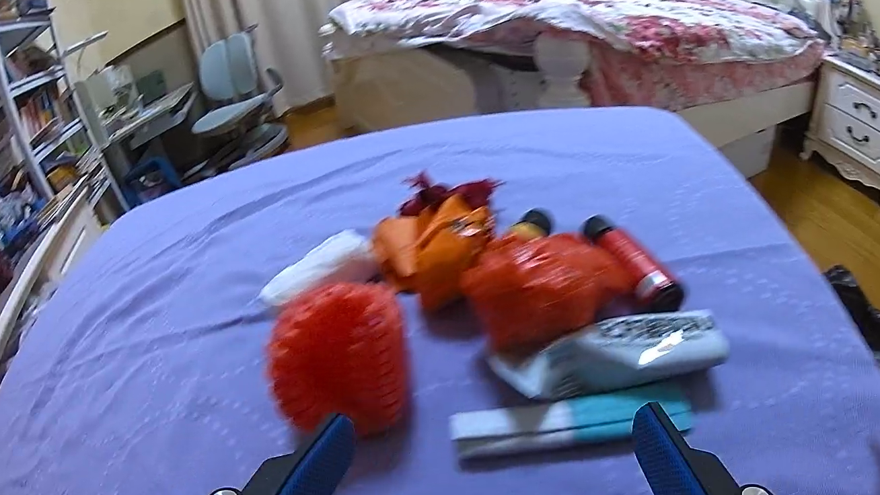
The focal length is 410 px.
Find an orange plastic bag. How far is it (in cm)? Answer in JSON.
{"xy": [533, 292], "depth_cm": 15.2}
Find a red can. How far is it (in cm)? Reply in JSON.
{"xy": [656, 286], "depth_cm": 17.8}
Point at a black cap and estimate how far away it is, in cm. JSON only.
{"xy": [596, 224], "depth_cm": 21.8}
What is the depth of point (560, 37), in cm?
54.2
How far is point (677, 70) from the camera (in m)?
0.754
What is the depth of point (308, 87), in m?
2.350
